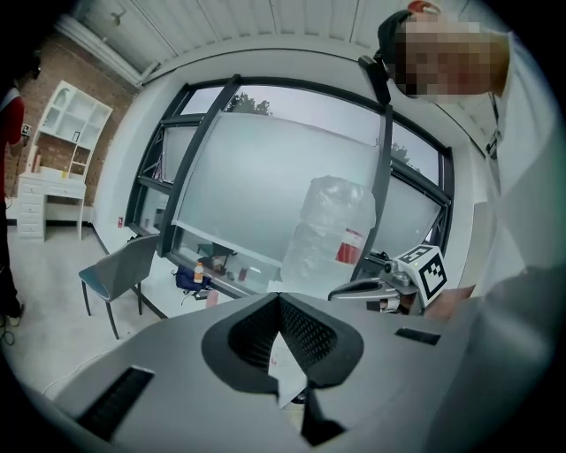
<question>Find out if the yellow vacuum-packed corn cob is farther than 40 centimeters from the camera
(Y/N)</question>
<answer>I don't see a yellow vacuum-packed corn cob.</answer>
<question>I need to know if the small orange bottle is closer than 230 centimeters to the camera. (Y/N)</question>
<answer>Y.</answer>
